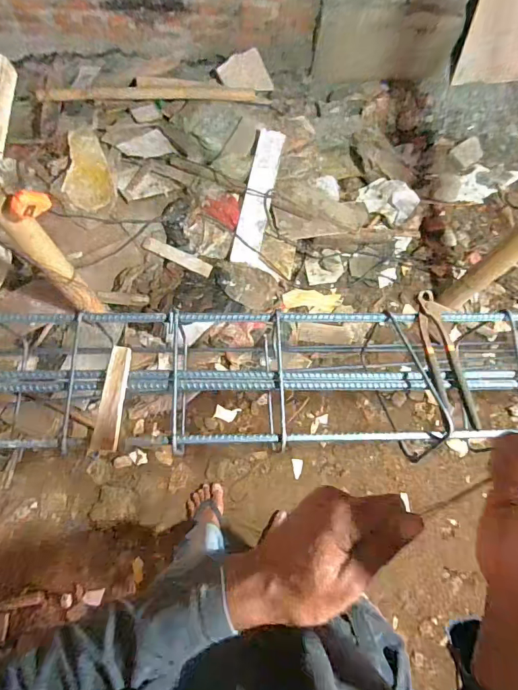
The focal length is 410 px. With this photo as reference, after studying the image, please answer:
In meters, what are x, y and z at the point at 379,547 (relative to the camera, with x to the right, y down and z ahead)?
(0.083, 0.140, 0.282)

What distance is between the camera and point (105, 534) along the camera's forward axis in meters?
1.272

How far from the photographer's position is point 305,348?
145.2 centimetres

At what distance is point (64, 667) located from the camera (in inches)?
11.65

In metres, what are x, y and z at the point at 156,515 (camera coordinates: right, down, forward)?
(-0.324, 0.538, 1.287)

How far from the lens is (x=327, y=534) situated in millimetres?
284

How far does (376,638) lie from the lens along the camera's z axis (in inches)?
17.95

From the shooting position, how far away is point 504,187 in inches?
67.03

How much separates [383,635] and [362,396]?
0.947 metres

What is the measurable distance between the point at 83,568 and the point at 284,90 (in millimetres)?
2035

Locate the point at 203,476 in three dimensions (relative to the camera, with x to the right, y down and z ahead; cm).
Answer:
(-18.4, 43.5, 134.9)

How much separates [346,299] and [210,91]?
1072mm

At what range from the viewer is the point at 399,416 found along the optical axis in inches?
53.63

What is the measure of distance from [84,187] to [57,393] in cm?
73.9

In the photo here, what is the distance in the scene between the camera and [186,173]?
4.987ft

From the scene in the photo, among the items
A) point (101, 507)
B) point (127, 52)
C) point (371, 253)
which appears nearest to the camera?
point (101, 507)

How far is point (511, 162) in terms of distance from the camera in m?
1.737

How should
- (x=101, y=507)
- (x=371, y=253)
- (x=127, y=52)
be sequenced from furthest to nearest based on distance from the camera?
(x=127, y=52)
(x=371, y=253)
(x=101, y=507)

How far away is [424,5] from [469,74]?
1.112ft

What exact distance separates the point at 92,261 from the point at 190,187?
0.443m

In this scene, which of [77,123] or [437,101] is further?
[437,101]

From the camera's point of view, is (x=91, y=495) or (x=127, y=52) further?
(x=127, y=52)
